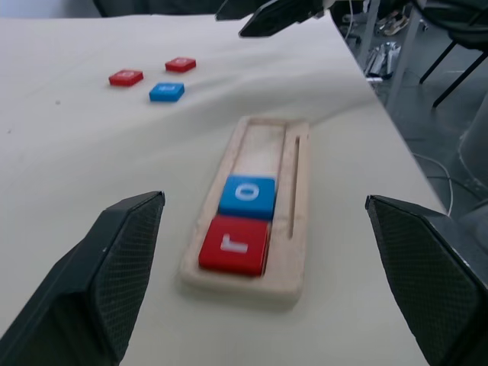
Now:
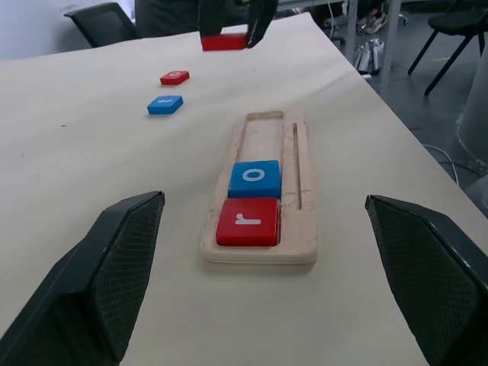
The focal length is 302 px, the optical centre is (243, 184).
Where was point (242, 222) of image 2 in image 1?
[227, 246]
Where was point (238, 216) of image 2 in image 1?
[225, 237]
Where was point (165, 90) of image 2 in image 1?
[170, 77]
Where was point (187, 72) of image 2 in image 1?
[194, 60]
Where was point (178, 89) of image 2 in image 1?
[182, 78]
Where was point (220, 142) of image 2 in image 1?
[218, 146]
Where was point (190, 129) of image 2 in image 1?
[189, 125]
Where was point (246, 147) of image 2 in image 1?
[244, 157]
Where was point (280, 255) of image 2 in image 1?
[263, 289]
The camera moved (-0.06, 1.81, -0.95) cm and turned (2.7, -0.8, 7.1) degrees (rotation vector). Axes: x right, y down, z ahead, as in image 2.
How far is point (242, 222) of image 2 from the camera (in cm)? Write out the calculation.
Same point in image 1: (227, 246)
Lens distortion: small
Corrected for the turn = (227, 246) rotated by (-2.7, 0.8, -7.1) degrees = (240, 262)
Shift in y = 262 - 222 = 40 px
Pixels from centre = 262 - 184 = 78 px
Depth = (focal length · move down - pixels from centre · move ahead) / shift = (302 · 1.81 - 78 · (-0.95)) / 40 = (546.62 - (-74.1)) / 40 = 620.72 / 40 = 15.5 cm
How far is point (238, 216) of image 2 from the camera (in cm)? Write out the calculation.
Same point in image 1: (225, 237)
Lens distortion: small
Corrected for the turn = (225, 237) rotated by (-2.7, 0.8, -7.1) degrees = (237, 253)
Shift in y = 253 - 216 = 37 px
Pixels from centre = 253 - 184 = 69 px
Depth = (focal length · move down - pixels from centre · move ahead) / shift = (302 · 1.81 - 69 · (-0.95)) / 37 = (546.62 - (-65.55)) / 37 = 612.17 / 37 = 16.5 cm
